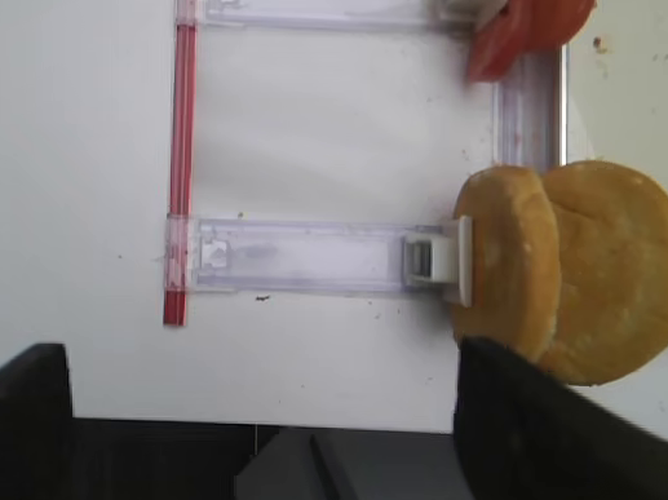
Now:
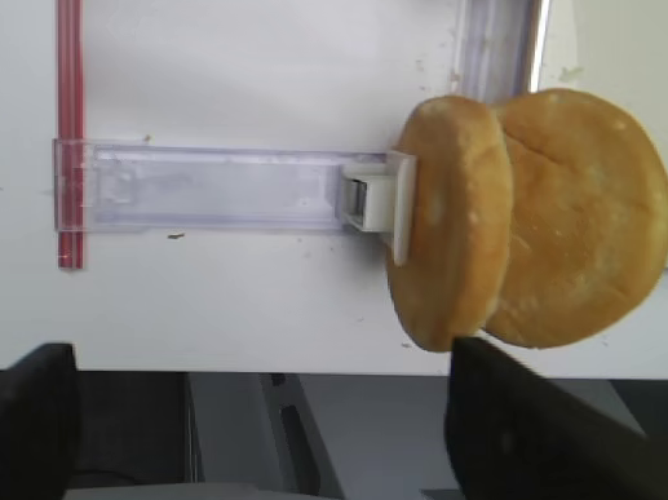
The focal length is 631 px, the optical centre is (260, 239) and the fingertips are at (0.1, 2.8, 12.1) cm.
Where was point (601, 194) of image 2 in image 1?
[632, 238]
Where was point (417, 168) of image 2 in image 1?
[473, 227]
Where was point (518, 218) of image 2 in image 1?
[564, 267]
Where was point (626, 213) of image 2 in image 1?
[655, 251]
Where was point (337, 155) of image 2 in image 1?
[401, 227]
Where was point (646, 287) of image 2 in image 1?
out of view
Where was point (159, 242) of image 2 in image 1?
[249, 303]
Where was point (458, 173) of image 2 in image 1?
[510, 216]
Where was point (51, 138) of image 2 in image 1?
[163, 214]
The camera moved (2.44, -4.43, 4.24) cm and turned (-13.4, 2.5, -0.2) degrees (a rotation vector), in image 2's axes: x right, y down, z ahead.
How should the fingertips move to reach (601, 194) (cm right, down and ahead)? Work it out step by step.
Match in image 1: (632, 238)
Lens distortion: small
Corrected for the turn = (632, 238) rotated by (13.4, -2.5, 0.2) degrees = (606, 91)
Parallax in y = 91 - 194 = -103 px
Pixels from centre = 91 - 239 = -148 px
Depth = (focal length * move down - pixels from centre * move ahead) / parallax = (631 * (-4.43) - (-148) * 4.24) / (-103) = (-2795.33 - (-627.52)) / (-103) = -2167.81 / (-103) = 21.0 cm
Right of the camera = (x - centre x) * depth / focal length = (601 - 260) * 21.0 / 631 = 11.3 cm
Down from the camera = (y - centre y) * depth / focal length = (194 - 239) * 21.0 / 631 = -1.5 cm
Offset = (right, down, depth) - fingertips = (11.3, -1.5, 21.0) - (0.1, 2.8, 12.1) = (11.2, -4.3, 8.9) cm
Is that point where the fingertips would close? no
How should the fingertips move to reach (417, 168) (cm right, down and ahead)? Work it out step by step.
Match in image 1: (473, 227)
Lens distortion: small
Corrected for the turn = (473, 227) rotated by (13.4, -2.5, 0.2) degrees = (449, 78)
Parallax in y = 78 - 168 = -90 px
Pixels from centre = 78 - 239 = -161 px
Depth = (focal length * move down - pixels from centre * move ahead) / parallax = (631 * (-4.43) - (-161) * 4.24) / (-90) = (-2795.33 - (-682.64)) / (-90) = -2112.69 / (-90) = 23.5 cm
Right of the camera = (x - centre x) * depth / focal length = (417 - 260) * 23.5 / 631 = 5.8 cm
Down from the camera = (y - centre y) * depth / focal length = (168 - 239) * 23.5 / 631 = -2.6 cm
Offset = (right, down, depth) - fingertips = (5.8, -2.6, 23.5) - (0.1, 2.8, 12.1) = (5.7, -5.4, 11.4) cm
Is that point where the fingertips would close? no
